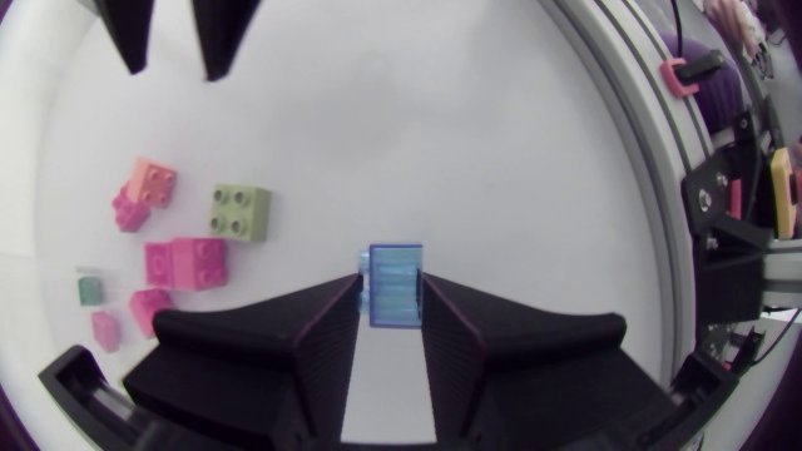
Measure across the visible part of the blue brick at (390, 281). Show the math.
Real size ~ 3.3 cm
Endpoints: (390, 244), (390, 327)
Size in pixels = 327 - 244 = 83 px
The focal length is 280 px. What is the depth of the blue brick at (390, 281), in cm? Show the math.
Depth = focal length * real size / size in pixels = 280 * 3.3 / 83 = 11.1 cm
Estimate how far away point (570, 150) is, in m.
0.151
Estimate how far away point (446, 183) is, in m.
0.155
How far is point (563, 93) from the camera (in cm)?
15.5
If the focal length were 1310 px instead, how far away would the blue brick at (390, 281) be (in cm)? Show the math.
Depth = focal length * real size / size in pixels = 1310 * 3.3 / 83 = 52.1 cm
